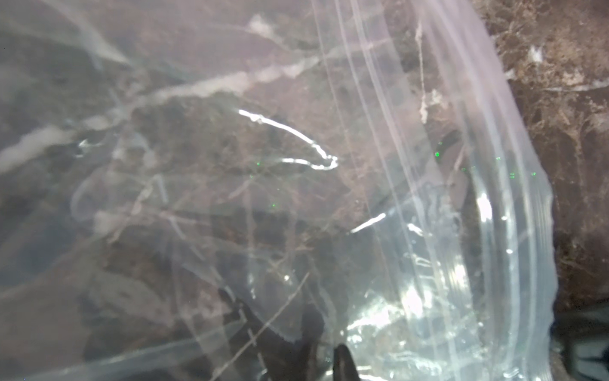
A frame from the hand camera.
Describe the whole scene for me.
A close-up of a clear bag with a ridged strip along its right side, lying over a brown surface with pale veins. Bright reflections and creases show across it, and there are a few tiny green specks of light. Something dark pokes in at the bottom edge.
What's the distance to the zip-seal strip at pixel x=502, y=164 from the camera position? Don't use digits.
Eleven centimetres.
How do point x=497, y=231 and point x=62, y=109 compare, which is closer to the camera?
Point x=62, y=109.
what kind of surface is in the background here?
brown marble-look surface with pale veins
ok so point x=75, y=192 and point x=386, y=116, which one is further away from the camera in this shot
Point x=386, y=116.
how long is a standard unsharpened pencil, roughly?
about 19 cm
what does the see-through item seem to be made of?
thin clear plastic
